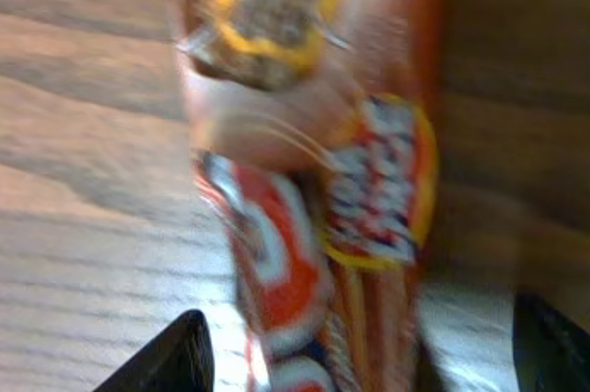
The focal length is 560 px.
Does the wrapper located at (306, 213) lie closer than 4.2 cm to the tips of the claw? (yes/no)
Yes.
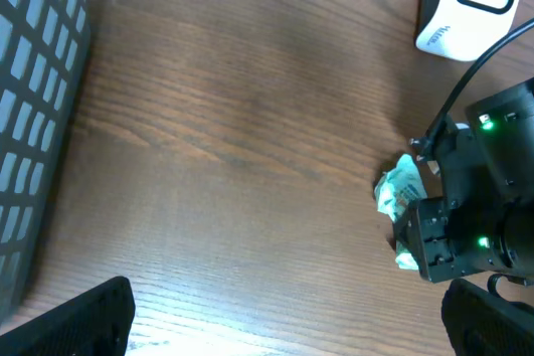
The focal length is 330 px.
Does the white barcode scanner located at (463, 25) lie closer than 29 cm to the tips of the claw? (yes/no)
No.
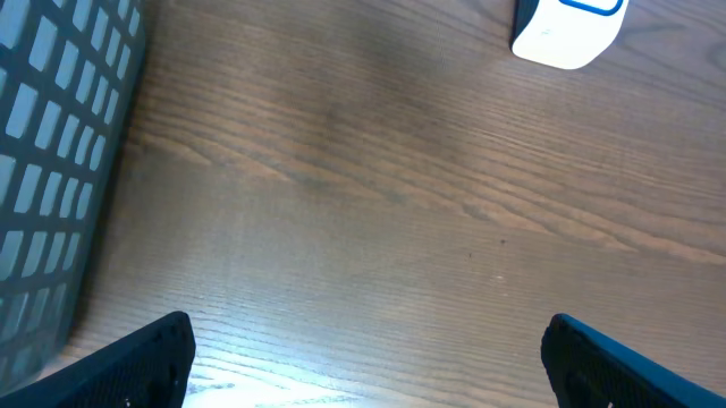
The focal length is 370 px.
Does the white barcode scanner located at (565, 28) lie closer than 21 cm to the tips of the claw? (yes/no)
No.
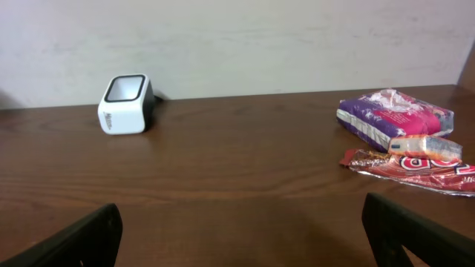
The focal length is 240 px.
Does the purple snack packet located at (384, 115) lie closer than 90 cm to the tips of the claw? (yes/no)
Yes.
